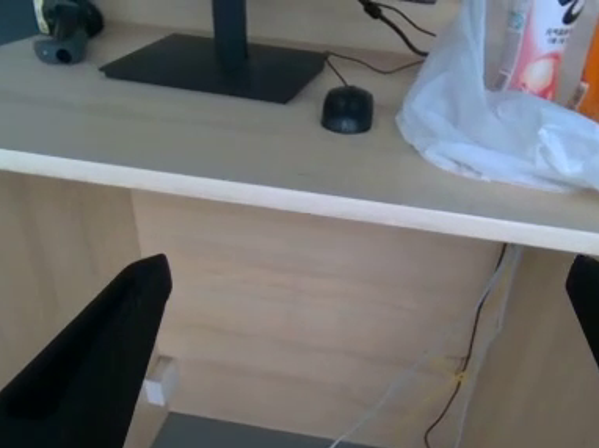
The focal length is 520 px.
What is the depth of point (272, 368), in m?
1.25
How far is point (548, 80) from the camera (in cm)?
50.2
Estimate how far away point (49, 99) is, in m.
0.52
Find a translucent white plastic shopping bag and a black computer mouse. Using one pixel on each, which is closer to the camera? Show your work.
Translucent white plastic shopping bag: pixel (497, 135), depth ≈ 42.8 cm
Black computer mouse: pixel (347, 110), depth ≈ 51.5 cm
Compare the depths: 42.8 < 51.5
Answer: translucent white plastic shopping bag
